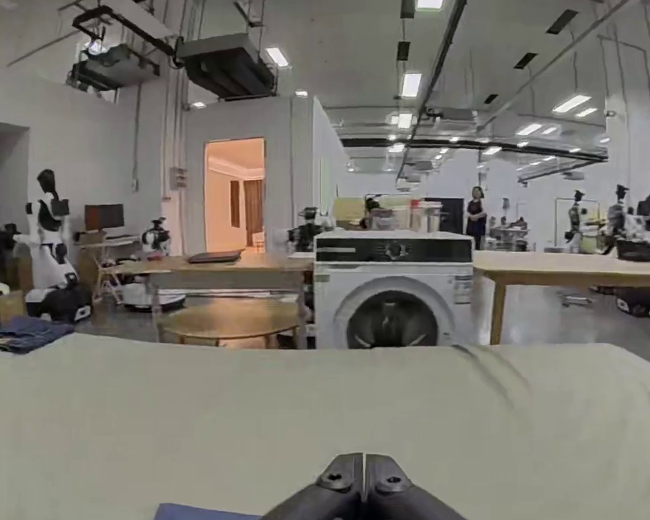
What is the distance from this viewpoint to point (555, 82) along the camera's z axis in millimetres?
6801

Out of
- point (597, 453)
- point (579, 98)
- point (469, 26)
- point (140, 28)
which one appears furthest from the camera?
point (469, 26)

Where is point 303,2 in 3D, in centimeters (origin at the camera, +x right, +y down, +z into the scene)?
(-51.9, -492.3, 623.6)

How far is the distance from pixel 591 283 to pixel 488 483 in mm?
1173

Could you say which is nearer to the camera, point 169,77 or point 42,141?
point 42,141

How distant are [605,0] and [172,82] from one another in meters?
7.832

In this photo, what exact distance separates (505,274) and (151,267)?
1.494 m

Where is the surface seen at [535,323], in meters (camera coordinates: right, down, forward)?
(2.015, 0.587, 3.227)

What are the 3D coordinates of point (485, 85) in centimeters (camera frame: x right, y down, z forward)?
(381.1, -437.4, 816.0)

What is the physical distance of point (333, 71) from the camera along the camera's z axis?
857.8 centimetres

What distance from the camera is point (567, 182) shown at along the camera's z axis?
22.007 ft

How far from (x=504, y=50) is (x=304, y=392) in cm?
967.5

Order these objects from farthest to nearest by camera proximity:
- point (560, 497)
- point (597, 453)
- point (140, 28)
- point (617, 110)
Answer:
1. point (617, 110)
2. point (140, 28)
3. point (597, 453)
4. point (560, 497)

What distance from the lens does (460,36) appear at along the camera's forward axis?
284.74 inches

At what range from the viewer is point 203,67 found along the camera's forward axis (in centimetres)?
502.8

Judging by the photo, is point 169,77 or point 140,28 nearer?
point 140,28

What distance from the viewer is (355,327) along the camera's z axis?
4.638 ft

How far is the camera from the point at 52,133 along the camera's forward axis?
428.4 cm

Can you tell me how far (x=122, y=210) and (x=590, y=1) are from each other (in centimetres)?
889.4

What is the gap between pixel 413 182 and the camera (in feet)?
26.412

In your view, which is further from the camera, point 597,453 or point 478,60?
point 478,60

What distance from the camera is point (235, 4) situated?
244.08 inches

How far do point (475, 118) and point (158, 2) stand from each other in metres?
6.852
